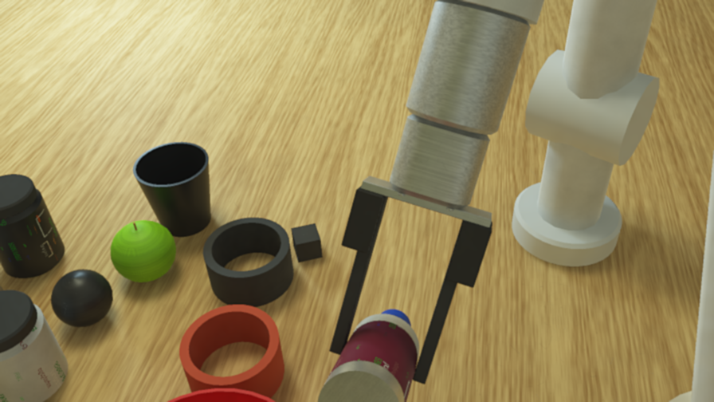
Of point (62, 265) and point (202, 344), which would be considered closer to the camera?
point (202, 344)

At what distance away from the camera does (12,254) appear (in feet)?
2.399

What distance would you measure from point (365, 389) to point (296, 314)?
0.302 metres

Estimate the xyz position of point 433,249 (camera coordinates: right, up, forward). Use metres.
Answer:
(0.089, -0.057, 0.777)

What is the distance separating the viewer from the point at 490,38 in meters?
0.402

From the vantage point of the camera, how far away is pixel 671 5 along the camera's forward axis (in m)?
1.253

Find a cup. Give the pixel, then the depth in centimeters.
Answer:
(182,198), 76.0 centimeters

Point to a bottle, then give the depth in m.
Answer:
(375,361), 0.428 m

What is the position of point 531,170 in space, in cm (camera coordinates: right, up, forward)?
(23.2, 4.1, 88.4)

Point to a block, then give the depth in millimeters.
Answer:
(307, 242), 752 millimeters

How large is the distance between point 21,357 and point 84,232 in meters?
0.255

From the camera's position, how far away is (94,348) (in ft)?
2.244

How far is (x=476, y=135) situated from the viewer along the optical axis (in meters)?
0.429

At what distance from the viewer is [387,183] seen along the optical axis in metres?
0.467

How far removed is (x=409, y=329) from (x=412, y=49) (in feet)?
2.449

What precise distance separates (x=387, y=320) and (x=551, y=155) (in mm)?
311

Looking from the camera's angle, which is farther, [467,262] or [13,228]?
[13,228]

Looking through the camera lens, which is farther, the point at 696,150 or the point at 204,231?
the point at 696,150

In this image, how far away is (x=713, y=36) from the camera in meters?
1.152

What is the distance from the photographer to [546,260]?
749 millimetres
